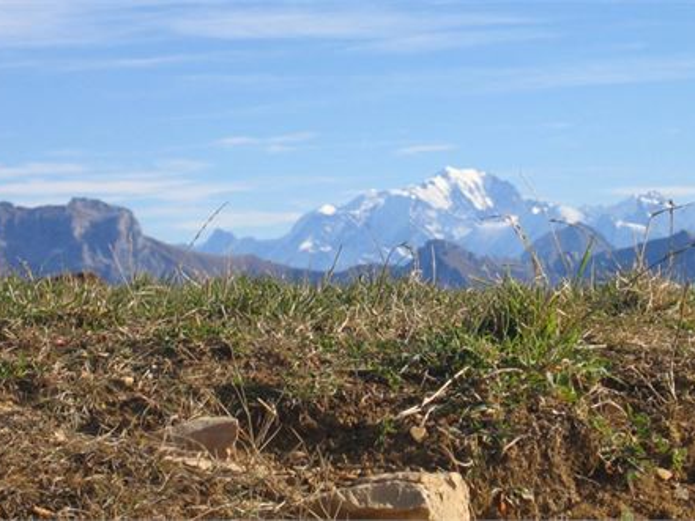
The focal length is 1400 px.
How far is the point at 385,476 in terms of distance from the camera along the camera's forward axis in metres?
4.94

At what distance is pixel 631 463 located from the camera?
5.16m

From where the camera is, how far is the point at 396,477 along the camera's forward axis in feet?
16.1

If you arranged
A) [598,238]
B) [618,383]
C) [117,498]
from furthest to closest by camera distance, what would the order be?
1. [598,238]
2. [618,383]
3. [117,498]

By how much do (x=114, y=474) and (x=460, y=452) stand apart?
126 centimetres

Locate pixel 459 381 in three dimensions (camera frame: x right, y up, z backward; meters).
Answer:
(0.43, -0.47, -5.44)

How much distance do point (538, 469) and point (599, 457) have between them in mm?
242

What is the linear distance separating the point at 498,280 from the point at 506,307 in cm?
40

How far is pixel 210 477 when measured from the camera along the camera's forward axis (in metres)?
4.92

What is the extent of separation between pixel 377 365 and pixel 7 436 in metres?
1.46

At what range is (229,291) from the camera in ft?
22.5

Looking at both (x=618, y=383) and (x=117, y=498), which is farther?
(x=618, y=383)

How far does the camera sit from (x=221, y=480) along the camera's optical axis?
16.2 ft

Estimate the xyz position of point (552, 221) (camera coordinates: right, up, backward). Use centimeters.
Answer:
(100, 19, -681)

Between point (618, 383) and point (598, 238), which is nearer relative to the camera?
point (618, 383)

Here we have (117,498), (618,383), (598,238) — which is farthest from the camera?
(598,238)

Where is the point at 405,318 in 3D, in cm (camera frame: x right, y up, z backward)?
(26, -26, -625)

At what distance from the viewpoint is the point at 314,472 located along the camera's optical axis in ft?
16.7

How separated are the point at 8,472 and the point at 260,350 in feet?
4.39

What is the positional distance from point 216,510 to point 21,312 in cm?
194

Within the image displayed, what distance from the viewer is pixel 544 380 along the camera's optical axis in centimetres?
541

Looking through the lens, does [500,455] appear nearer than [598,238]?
Yes

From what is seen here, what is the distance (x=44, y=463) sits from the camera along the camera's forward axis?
488 centimetres
